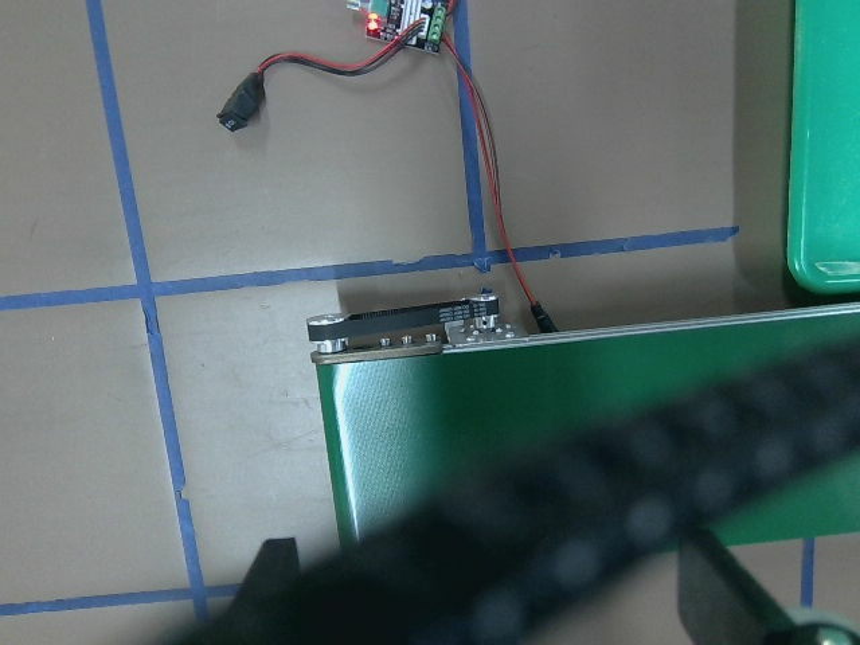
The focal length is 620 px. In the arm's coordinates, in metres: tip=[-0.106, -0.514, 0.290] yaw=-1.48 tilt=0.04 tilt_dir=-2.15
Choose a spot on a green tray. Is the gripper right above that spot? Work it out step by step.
Green tray: at (825, 137)
Spot straight below the gripper: (444, 368)
Error right in the image: about 0.269 m
Error up in the image: about 0.141 m
Image right, in the arm's axes = (cos(yaw), sin(yaw)) = (cos(-1.48), sin(-1.48)) = (0.091, -0.996)
Image up, in the arm's axes = (-sin(yaw), cos(yaw)) = (0.996, 0.091)
Move = error right * image right + error up * image up = 0.269 * (0.091, -0.996) + 0.141 * (0.996, 0.091) = (0.165, -0.255) m
Goal = tip + move = (-0.106, -0.514) + (0.165, -0.255) = (0.059, -0.769) m
Length of the move = sqrt(0.165^2 + (-0.255)^2) = 0.304 m
Lined up (within 0.02 m)? 0.304 >= 0.02, so no
